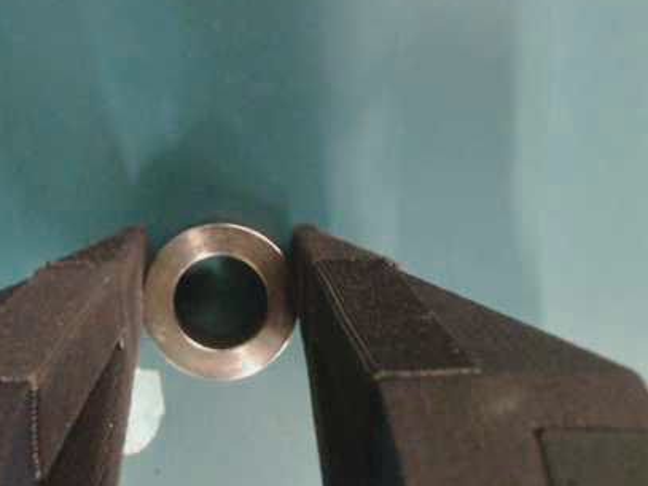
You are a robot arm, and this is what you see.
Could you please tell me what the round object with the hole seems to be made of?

It seems to be made of shiny metal.

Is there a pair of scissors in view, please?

No, there are no scissors in view.

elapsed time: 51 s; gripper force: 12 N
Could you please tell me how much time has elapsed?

The elapsed time is 51 s.

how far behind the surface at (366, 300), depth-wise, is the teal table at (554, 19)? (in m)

~0.040 metres

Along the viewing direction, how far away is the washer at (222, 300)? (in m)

~0.168 metres

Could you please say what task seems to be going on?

Gripping a small ring-shaped part

